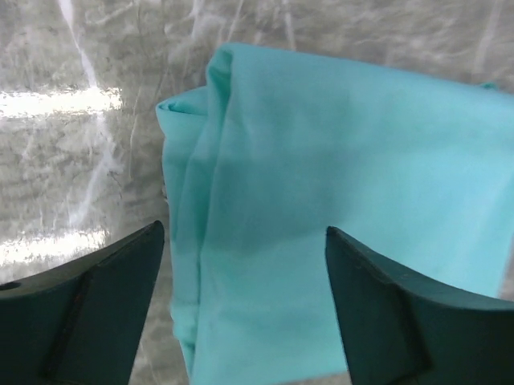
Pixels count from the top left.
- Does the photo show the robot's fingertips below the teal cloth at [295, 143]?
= yes
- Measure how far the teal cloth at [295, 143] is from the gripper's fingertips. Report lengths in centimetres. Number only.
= 5.0
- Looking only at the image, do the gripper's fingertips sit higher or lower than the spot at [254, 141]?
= lower
